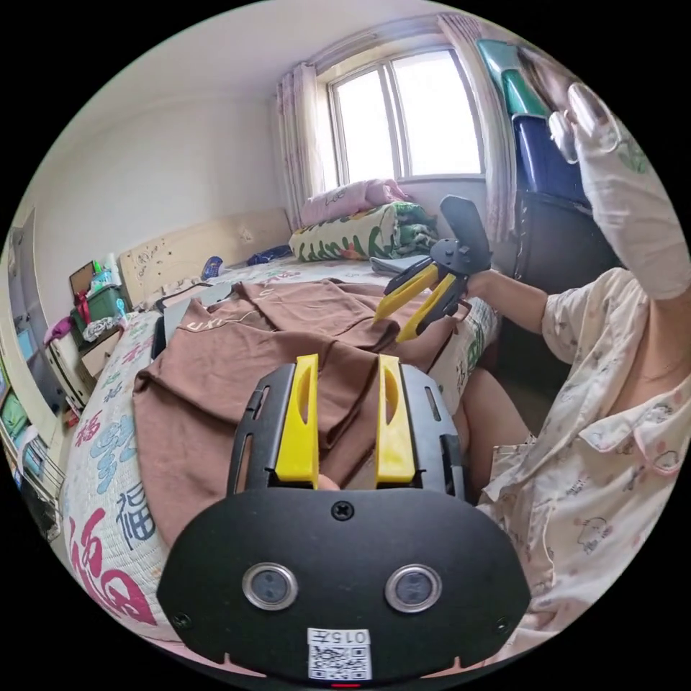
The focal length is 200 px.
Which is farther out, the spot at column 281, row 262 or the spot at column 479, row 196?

The spot at column 281, row 262

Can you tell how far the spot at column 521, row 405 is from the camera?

1.02 metres

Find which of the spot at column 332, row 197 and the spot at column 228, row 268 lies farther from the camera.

The spot at column 228, row 268

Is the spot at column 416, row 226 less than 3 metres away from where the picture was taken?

Yes

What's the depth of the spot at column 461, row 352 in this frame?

0.50 metres

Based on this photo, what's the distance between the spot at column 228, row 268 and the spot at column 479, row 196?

3.39 metres

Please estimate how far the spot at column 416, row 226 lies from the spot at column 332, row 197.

0.88 metres

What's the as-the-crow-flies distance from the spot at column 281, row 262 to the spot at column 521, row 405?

2.73 metres

